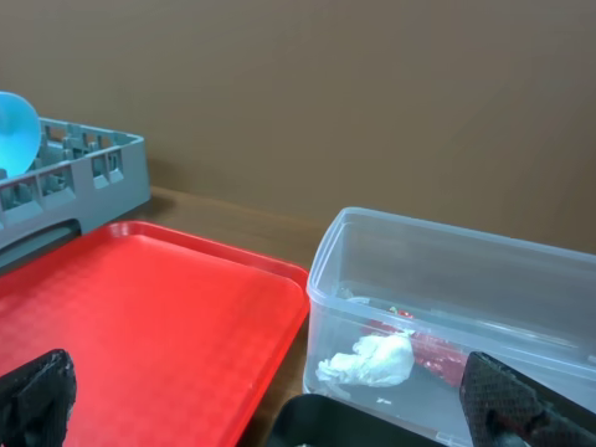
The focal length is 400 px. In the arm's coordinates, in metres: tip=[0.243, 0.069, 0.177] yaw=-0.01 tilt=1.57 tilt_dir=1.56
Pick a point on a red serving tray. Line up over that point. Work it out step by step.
Red serving tray: pixel (170, 309)
Where the gripper would land: below the image
Gap right in the image ≈ -0.082 m
Gap up in the image ≈ 0.257 m
Image right, in the arm's axes = (cos(yaw), sin(yaw)) = (cos(-0.01), sin(-0.01)) = (1.000, -0.010)
Image up, in the arm's axes = (-sin(yaw), cos(yaw)) = (0.010, 1.000)
Move = gap right × image right + gap up × image up = -0.082 × (1.000, -0.010) + 0.257 × (0.010, 1.000) = (-0.079, 0.258) m
New position = tip + move = (0.243, 0.069) + (-0.079, 0.258) = (0.164, 0.327) m
Length of the move = √((-0.079)² + 0.258²) = 0.270 m
Lined up to begin with (within 0.02 m)? 0.270 ≥ 0.02, so no
